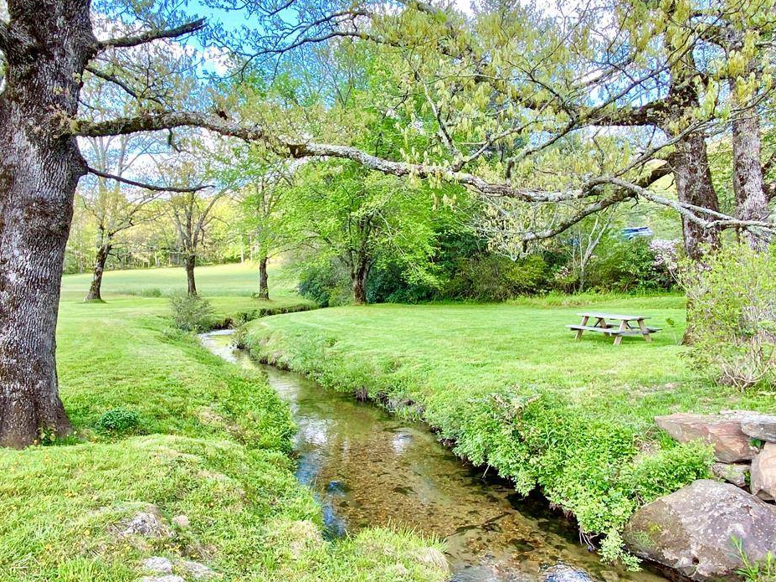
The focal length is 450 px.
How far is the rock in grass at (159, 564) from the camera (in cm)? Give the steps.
Opposite edges: (142, 566), (173, 565)
Physical span ≈ 23.3 cm
Span in pixels = √((173 - 142)² + (566 - 565)²) = 31 px
Distance = focal length · physical span / span in pixels = 450 · 23.3 / 31 = 338.2 cm
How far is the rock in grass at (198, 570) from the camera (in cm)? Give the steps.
Opposite edges: (180, 561), (214, 577)
Physical span ≈ 29.4 cm
Span in pixels = √((214 - 180)² + (577 - 561)²) = 38 px
Distance = focal length · physical span / span in pixels = 450 · 29.4 / 38 = 348.2 cm
